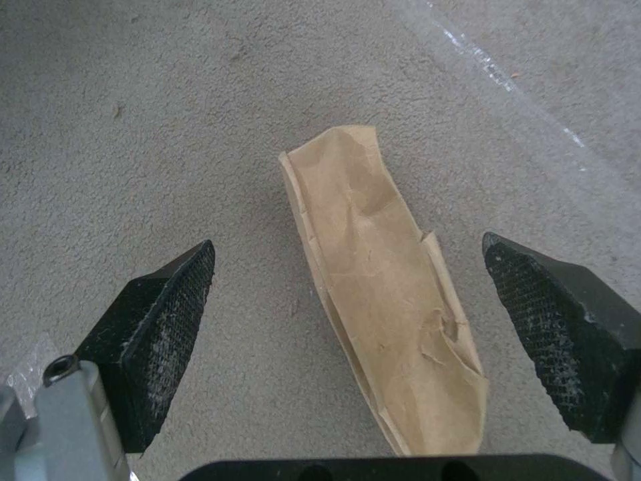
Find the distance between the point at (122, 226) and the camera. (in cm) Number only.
23.1

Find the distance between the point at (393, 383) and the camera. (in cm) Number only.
17.4

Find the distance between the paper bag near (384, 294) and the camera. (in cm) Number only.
17.8

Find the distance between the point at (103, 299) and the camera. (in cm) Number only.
22.0

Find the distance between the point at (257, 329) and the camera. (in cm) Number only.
21.8

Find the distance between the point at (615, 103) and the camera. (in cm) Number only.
25.4

